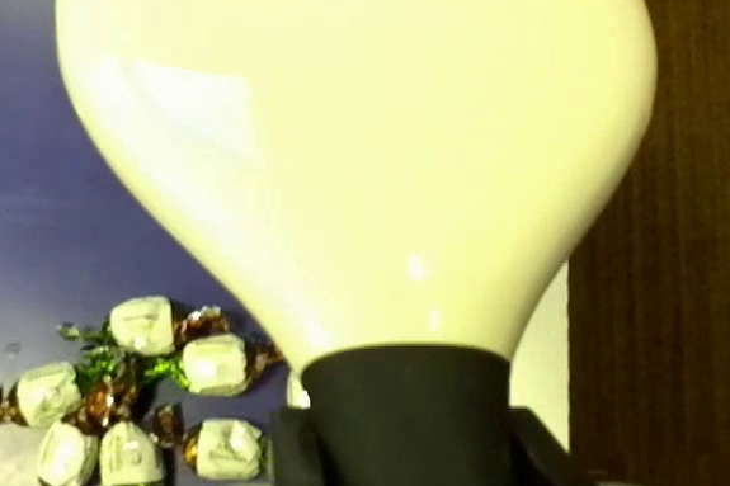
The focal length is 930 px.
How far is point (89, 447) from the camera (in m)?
0.326
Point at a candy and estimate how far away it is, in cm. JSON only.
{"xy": [128, 454], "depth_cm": 32.5}
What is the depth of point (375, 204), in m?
0.153
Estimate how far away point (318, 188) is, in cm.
15.4
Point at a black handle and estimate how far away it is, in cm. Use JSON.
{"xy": [410, 401], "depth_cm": 14.8}
